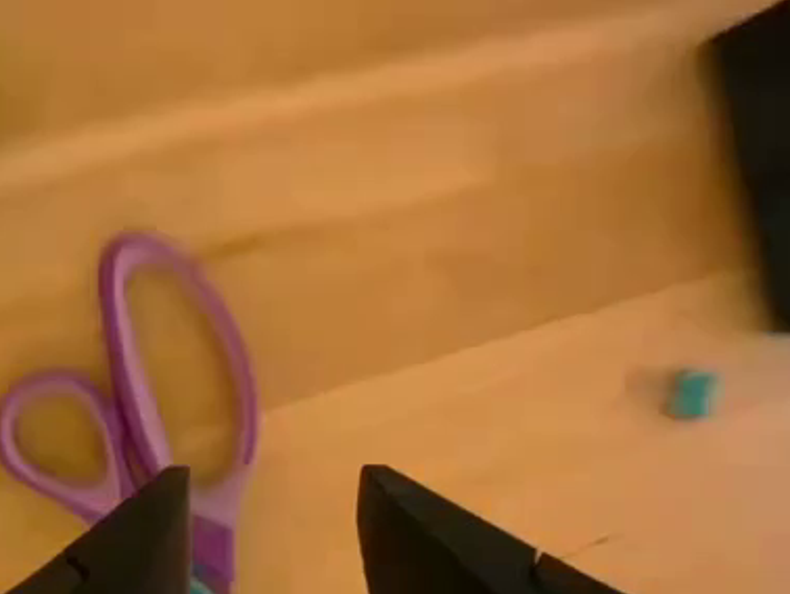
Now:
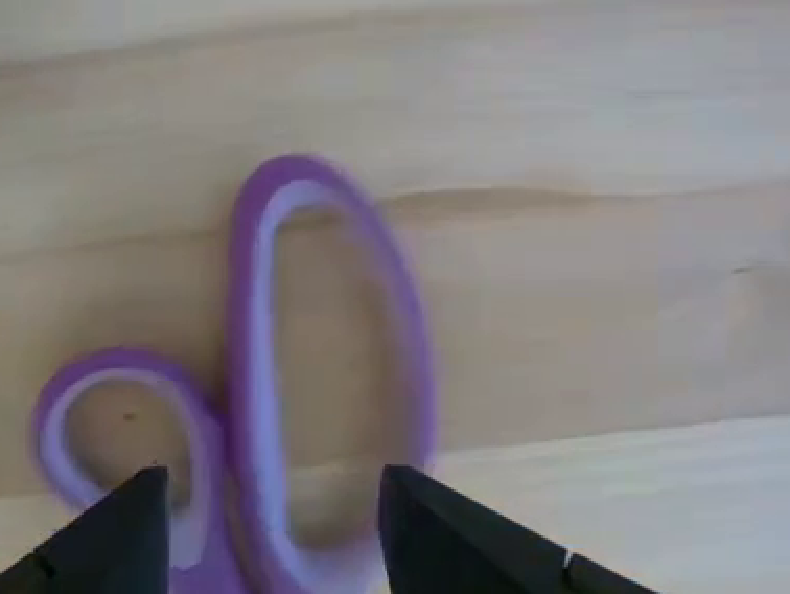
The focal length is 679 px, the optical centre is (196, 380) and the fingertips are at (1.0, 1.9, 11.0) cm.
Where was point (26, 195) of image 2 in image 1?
out of view
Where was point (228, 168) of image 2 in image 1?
[89, 248]
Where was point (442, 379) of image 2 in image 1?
[256, 363]
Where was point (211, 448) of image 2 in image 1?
[113, 427]
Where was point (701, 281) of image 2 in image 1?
[408, 270]
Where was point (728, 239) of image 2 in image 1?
[417, 241]
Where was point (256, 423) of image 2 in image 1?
[135, 404]
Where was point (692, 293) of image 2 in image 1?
[405, 278]
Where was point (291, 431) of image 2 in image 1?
[163, 411]
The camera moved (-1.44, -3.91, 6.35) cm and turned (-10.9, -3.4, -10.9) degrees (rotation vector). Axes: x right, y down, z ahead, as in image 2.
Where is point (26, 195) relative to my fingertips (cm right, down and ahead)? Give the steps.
Match in image 1: out of view, so can't triangulate
Depth ≈ 12.1 cm
Right of the camera = (x - centre x) × depth / focal length = (26 - 196) × 12.1 / 679 = -3.0 cm
Down from the camera = (y - centre y) × depth / focal length = (195 - 380) × 12.1 / 679 = -3.3 cm
From the fingertips = (right, down, depth) - fingertips = (-3.0, -3.3, 12.1) - (1.0, 1.9, 11.0) = (-4.0, -5.2, 1.1) cm
If I closed now, would that point be between the fingertips? no
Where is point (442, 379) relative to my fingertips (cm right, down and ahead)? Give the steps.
Match in image 1: (256, 363)
Lens distortion: small
Without the rotation = (256, 363) rotated by (10.9, 3.4, 10.9) degrees = (313, 248)
Shift in y = 248 - 379 = -131 px
Pixels from centre = 248 - 380 = -132 px
Depth = (focal length × move down - pixels from centre × move ahead) / shift = (679 × (-3.91) - (-132) × 6.35) / (-131) = (-2654.89 - (-838.2)) / (-131) = -1816.69 / (-131) = 13.9 cm
Right of the camera = (x - centre x) × depth / focal length = (442 - 196) × 13.9 / 679 = 5.0 cm
Down from the camera = (y - centre y) × depth / focal length = (379 - 380) × 13.9 / 679 = 0.0 cm
From the fingertips = (right, down, depth) - fingertips = (5.0, 0.0, 13.9) - (1.0, 1.9, 11.0) = (4.0, -1.9, 2.9) cm
If I closed now, would that point be between the fingertips? no
